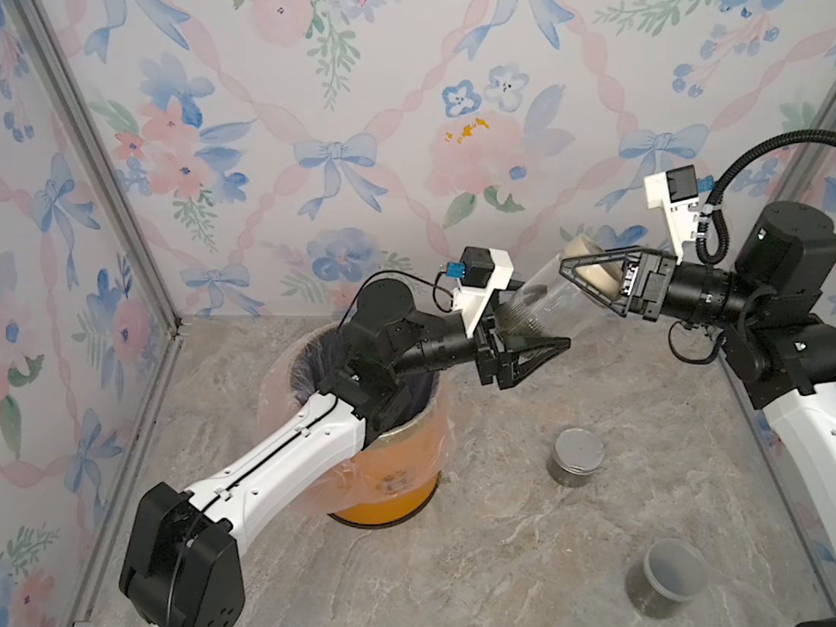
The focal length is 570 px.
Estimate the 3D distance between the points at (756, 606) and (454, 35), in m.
0.970
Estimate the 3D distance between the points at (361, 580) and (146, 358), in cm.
66.3
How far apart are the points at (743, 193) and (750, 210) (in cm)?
3.9
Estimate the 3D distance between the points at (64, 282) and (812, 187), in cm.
125.6
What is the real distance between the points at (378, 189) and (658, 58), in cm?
49.0
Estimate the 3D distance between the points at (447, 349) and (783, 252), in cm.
31.8
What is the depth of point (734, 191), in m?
1.031
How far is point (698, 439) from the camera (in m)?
1.049
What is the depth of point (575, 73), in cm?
88.4
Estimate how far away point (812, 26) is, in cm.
82.3
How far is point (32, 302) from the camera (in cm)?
82.5
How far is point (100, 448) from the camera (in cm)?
100.4
